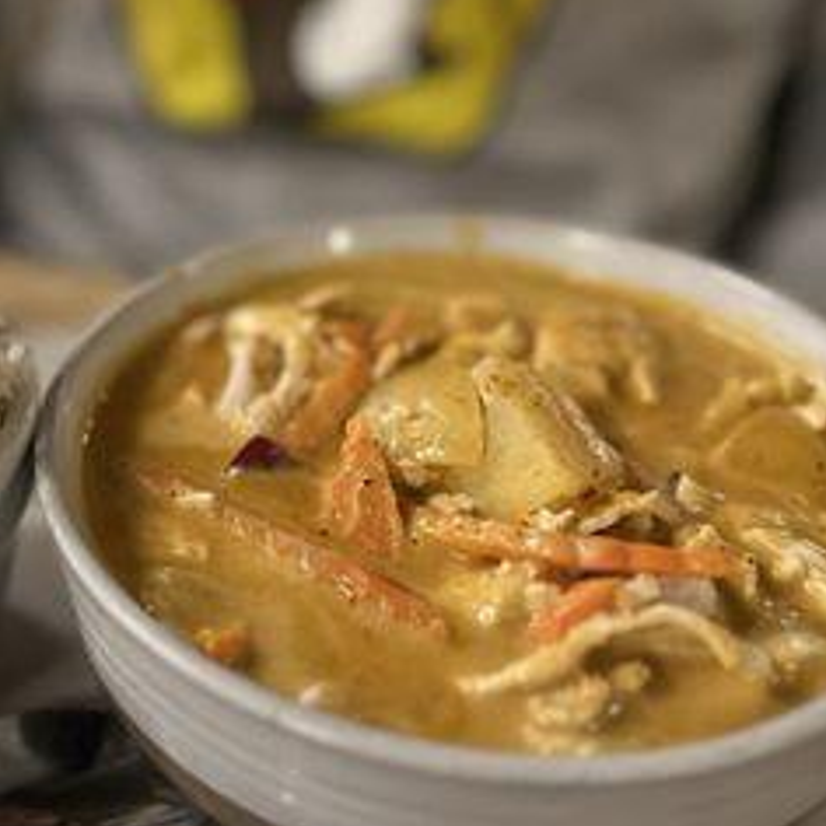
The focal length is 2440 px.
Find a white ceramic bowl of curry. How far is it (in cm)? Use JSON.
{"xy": [467, 785], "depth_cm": 38.6}
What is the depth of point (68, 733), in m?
0.46
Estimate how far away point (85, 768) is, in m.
0.46
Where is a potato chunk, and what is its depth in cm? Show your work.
Location: (533, 446)
Edge pixels: (474, 369), (572, 498)
Apparent span = sqrt((572 - 474)**2 + (498 - 369)**2) = 162 px
Actual span ~ 3.0 cm
Distance = focal length * actual span / apparent span = 2440 * 3.0 / 162 = 45.2 cm
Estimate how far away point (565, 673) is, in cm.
41.1
